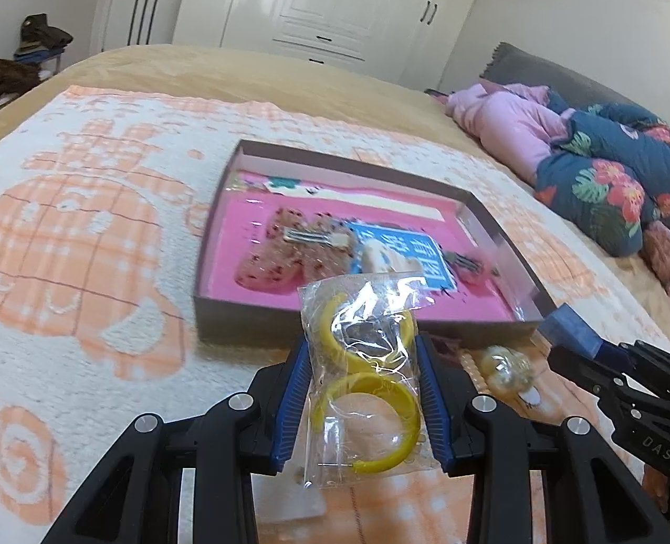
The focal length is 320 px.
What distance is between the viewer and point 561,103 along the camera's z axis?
118.1cm

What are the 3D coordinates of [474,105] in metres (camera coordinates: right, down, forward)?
(0.495, -0.607, 0.981)

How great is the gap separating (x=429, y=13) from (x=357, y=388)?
3088 millimetres

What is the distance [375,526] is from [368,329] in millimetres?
104

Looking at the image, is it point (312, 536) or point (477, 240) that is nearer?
point (312, 536)

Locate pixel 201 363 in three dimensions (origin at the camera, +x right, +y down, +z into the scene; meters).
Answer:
(-0.077, 0.053, 0.170)

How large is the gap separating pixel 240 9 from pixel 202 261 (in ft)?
8.504

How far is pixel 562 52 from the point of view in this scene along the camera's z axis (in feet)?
4.494

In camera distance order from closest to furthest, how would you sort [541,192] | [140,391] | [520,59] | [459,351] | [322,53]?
[140,391] → [459,351] → [541,192] → [520,59] → [322,53]

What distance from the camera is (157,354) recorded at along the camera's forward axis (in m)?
0.164

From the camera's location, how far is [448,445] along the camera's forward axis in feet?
0.213

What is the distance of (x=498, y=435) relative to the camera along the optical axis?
61mm

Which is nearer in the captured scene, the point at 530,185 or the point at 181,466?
the point at 181,466

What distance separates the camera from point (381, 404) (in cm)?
10.3

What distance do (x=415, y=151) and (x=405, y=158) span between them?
0.330 feet

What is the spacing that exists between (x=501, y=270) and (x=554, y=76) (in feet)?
6.203

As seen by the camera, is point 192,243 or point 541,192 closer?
point 192,243

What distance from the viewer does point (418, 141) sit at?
67.2 centimetres

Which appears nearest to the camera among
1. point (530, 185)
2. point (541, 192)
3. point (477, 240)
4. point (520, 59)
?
point (477, 240)

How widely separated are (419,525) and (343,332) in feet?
0.381

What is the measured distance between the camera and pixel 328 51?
7.168 ft

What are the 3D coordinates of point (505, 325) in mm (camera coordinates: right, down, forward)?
(128, 41, 218)

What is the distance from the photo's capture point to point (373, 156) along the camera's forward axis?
1.560 feet
